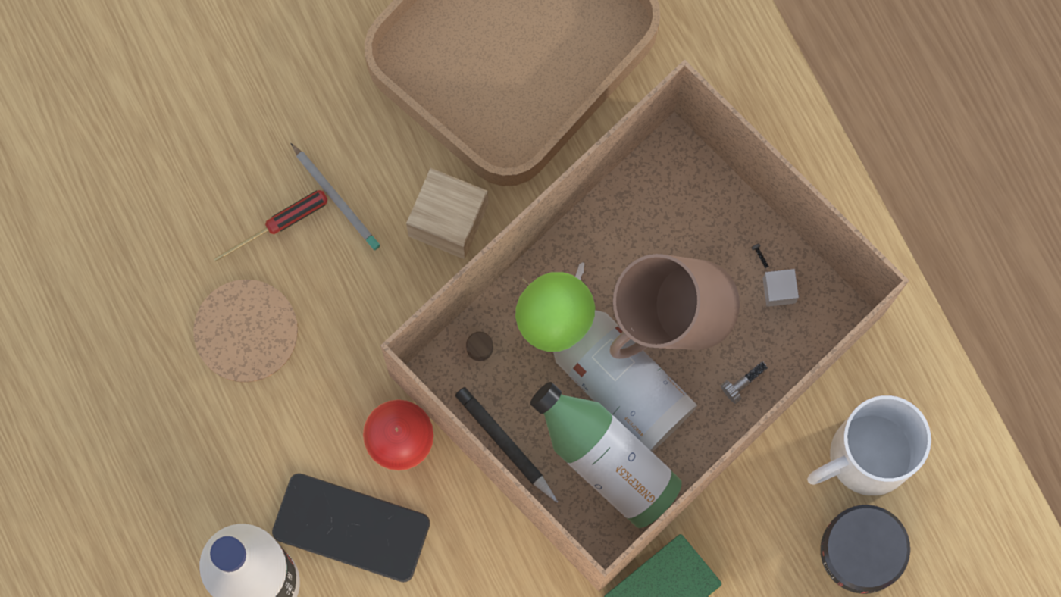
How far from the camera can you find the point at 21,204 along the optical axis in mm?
2588

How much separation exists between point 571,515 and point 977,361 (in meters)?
0.895

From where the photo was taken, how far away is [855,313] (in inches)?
101.09

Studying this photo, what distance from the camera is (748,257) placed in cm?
257.8

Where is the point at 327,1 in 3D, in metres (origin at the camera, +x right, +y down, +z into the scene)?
(-0.209, -0.306, 2.631)

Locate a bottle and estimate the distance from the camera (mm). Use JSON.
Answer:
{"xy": [247, 564], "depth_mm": 2258}

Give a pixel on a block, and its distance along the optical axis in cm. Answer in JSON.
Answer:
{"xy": [780, 287], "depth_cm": 254.3}

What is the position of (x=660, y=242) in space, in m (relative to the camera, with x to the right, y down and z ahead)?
(0.131, -0.056, 2.581)

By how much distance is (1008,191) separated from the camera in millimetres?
3281

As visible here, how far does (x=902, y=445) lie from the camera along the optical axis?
254.1 centimetres

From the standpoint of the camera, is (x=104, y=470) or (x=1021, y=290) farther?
(x=1021, y=290)

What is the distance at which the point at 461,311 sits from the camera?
8.412 ft

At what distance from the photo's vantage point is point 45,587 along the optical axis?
8.246 feet

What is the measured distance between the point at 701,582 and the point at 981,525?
0.950 feet

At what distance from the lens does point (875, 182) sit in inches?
129.24

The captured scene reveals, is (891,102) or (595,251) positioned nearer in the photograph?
(595,251)

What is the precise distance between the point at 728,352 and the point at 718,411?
6.0 centimetres

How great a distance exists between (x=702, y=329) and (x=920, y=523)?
31.7 centimetres
